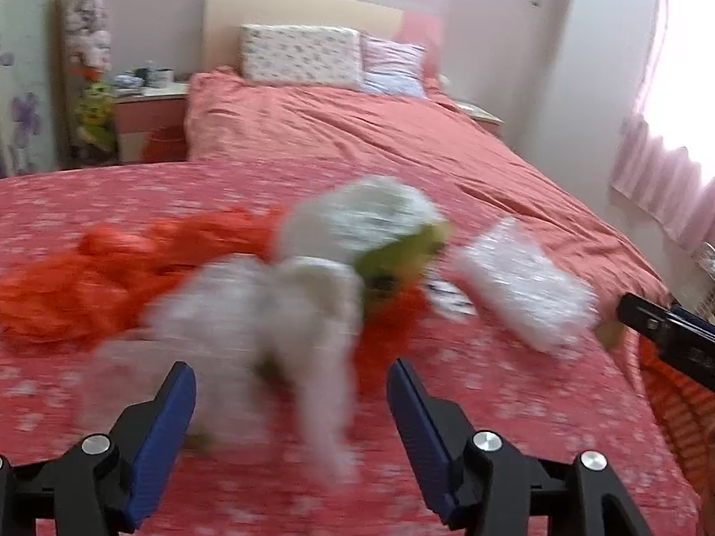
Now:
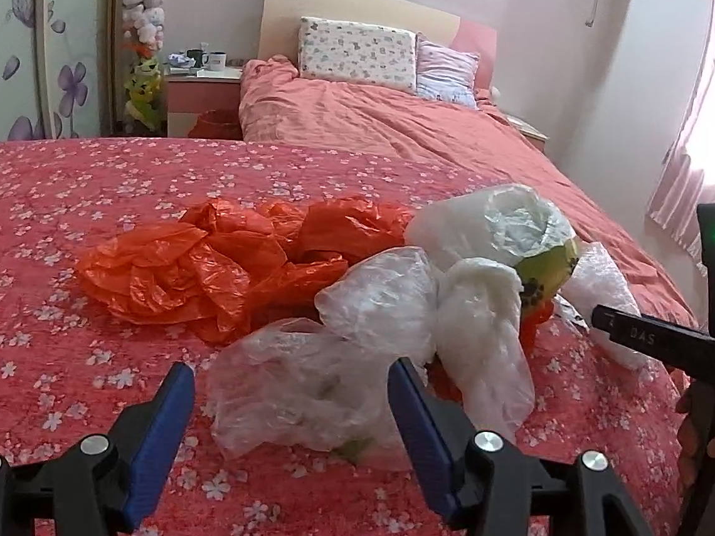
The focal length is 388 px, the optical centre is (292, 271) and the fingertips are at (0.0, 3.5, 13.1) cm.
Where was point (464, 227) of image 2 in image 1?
[312, 227]
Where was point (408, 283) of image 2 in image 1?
[225, 289]
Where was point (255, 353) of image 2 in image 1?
[106, 361]
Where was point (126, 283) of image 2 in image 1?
[26, 308]
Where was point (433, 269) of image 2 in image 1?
[258, 274]
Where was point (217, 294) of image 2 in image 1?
[98, 312]
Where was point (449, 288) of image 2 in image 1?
[273, 289]
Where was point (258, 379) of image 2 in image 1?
[115, 385]
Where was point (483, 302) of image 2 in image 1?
[306, 300]
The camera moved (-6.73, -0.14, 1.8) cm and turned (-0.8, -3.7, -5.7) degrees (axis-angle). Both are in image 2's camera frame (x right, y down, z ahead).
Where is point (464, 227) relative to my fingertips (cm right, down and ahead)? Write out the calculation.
In image 1: (312, 227)
Lens distortion: too large to triangulate
Depth by eye ≈ 18.8 cm
Right of the camera ≈ 9.0 cm
Down from the camera ≈ -2.3 cm
From the fingertips = (right, down, depth) − fingertips = (9.0, -2.3, 18.8) − (0.0, 3.5, 13.1) = (9.0, -5.8, 5.7) cm
Between the fingers? no
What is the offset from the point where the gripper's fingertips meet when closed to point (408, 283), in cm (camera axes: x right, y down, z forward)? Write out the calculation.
In image 1: (225, 289)
Lens distortion: small
With the camera's turn undone = (225, 289) rotated by (0.8, 3.7, 5.7) degrees = (249, 278)
Shift in x = 249 − 408 = -159 px
Pixels from centre = 249 − 292 = -43 px
Depth = (focal length × move right − pixels from centre × move ahead) ÷ shift = (388 × (-6.73) − (-43) × 1.8) ÷ (-159) = (-2611.24 − (-77.4)) ÷ (-159) = -2533.84 ÷ (-159) = 15.9 cm
Right of the camera = (x − centre x) × depth ÷ focal length = (408 − 292) × 15.9 ÷ 388 = 4.8 cm
Down from the camera = (y − centre y) × depth ÷ focal length = (283 − 271) × 15.9 ÷ 388 = 0.5 cm
From the fingertips = (right, down, depth) − fingertips = (4.8, 0.5, 15.9) − (0.0, 3.5, 13.1) = (4.8, -3.0, 2.8) cm
Between the fingers? no
